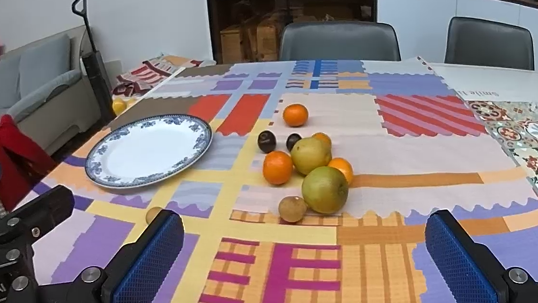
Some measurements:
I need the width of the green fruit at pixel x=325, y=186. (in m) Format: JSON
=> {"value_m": 0.046}
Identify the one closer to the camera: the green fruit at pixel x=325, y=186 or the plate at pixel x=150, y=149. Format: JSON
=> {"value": "green fruit"}
